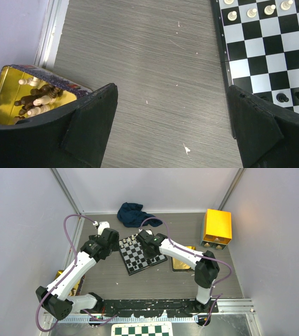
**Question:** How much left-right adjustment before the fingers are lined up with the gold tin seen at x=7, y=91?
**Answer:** 34.7 centimetres to the left

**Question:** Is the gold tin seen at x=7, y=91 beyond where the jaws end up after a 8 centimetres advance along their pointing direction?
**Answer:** Yes

